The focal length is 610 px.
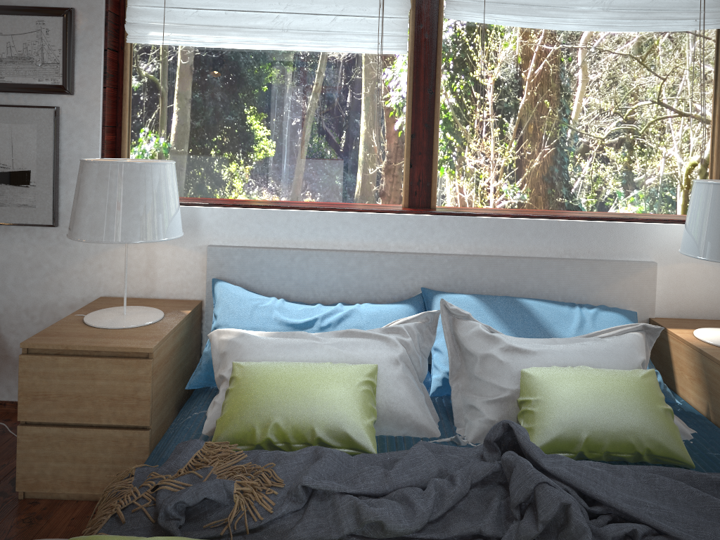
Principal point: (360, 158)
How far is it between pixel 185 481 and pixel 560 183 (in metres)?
1.92

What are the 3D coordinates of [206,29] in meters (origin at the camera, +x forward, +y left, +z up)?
(2.65, 0.66, 0.56)

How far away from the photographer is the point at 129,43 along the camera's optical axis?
2.70 metres

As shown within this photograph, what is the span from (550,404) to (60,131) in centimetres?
215

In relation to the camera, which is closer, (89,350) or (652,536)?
(652,536)

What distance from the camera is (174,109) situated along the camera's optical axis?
272 centimetres

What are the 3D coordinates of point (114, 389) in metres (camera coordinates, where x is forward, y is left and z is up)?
(1.96, 0.78, -0.74)

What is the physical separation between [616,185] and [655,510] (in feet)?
5.37

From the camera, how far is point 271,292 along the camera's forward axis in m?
2.55

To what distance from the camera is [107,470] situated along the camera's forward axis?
77.6 inches

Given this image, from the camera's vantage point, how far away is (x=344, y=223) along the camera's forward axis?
2.58m

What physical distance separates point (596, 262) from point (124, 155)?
2.07 meters

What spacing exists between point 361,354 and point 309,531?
29.3 inches

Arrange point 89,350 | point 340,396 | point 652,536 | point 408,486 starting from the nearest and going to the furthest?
point 652,536, point 408,486, point 340,396, point 89,350

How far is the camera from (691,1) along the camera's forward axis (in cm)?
264

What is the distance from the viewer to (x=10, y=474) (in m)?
2.13

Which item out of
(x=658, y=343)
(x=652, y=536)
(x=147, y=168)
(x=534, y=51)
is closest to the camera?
(x=652, y=536)

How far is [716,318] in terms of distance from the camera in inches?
102

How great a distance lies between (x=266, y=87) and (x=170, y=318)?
1.04 m

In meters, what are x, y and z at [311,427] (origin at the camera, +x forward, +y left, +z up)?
(1.72, 0.14, -0.75)

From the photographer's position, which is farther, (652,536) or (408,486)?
(408,486)

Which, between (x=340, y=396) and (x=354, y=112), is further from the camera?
(x=354, y=112)

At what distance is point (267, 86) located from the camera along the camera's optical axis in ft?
8.91
